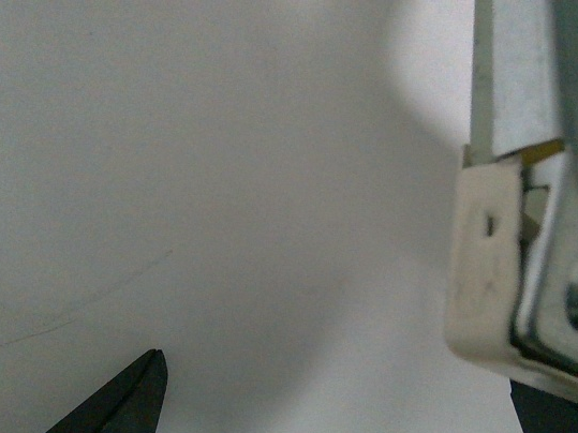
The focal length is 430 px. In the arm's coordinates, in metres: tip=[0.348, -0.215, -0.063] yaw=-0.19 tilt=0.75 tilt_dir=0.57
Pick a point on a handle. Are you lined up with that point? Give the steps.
Handle: pixel (484, 269)
Spot straight below the gripper: (278, 337)
Offset right in the picture ≈ -0.012 m (measured parallel to the ground, though from here the point appears right of the landing spot)
Offset up in the picture ≈ 0.022 m
Picture right, in the arm's axes = (cos(yaw), sin(yaw)) = (cos(-0.19), sin(-0.19)) = (0.982, -0.189)
Picture up, in the arm's axes = (-sin(yaw), cos(yaw)) = (0.189, 0.982)
Move = offset right × picture right + offset up × picture up = -0.012 × (0.982, -0.189) + 0.022 × (0.189, 0.982) = (-0.008, 0.024) m
Target = tip + move = (0.348, -0.215) + (-0.008, 0.024) = (0.340, -0.191) m
Length of the move = √((-0.008)² + 0.024²) = 0.025 m
Lined up (within 0.02 m)? 0.025 ≥ 0.02, so no
